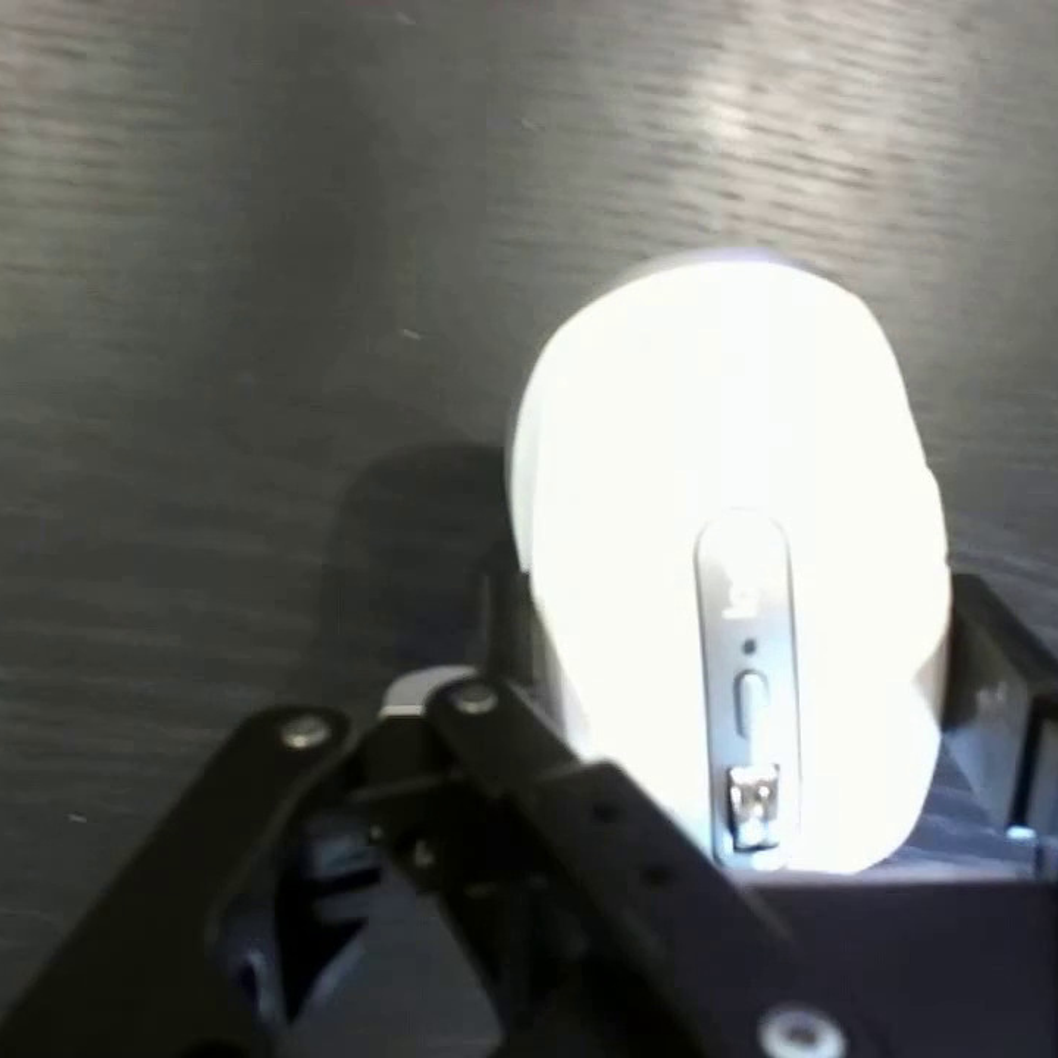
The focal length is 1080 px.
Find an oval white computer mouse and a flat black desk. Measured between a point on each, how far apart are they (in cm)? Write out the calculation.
Oval white computer mouse: pixel (731, 550), depth ≈ 15.6 cm
Flat black desk: pixel (34, 381), depth ≈ 22.8 cm
Offset across the image ≈ 13.9 cm
Depth offset = 22.8 − 15.6 = 7.2 cm
Distance = √(offset across the image² + depth offset²) = √(13.9² + 7.2²) = 15.7 cm
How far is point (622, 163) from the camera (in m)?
0.240
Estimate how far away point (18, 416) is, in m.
0.228
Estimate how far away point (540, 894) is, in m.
0.097
